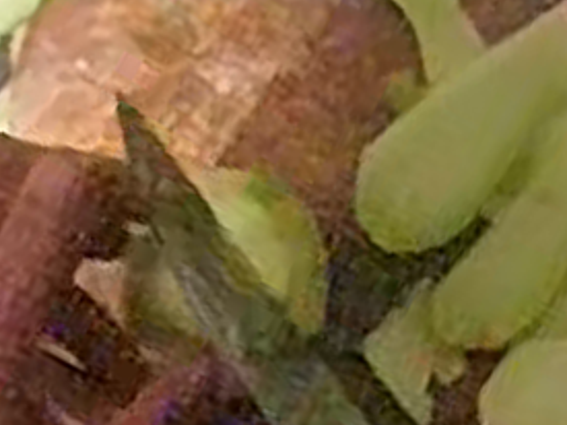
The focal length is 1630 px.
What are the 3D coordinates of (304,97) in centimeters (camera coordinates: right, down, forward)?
(0.7, -3.7, 53.0)

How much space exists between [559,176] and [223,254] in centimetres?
14.2

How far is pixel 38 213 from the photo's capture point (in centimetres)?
39.6

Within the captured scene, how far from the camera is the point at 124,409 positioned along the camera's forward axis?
1.324 feet

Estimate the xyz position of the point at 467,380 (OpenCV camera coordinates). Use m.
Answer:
(0.057, 0.053, 0.508)

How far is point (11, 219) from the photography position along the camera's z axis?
0.40m

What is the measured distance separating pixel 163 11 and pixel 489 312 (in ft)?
0.48

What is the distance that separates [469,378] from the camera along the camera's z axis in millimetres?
508

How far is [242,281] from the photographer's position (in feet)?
1.34

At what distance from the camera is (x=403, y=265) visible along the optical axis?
1.671 feet

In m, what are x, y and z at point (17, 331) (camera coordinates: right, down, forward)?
(-0.062, 0.028, 0.394)

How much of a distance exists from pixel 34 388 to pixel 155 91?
165 mm

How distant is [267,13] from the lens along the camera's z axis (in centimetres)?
53.9

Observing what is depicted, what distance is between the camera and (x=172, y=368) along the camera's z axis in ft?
1.33

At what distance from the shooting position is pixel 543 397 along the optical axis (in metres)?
0.51
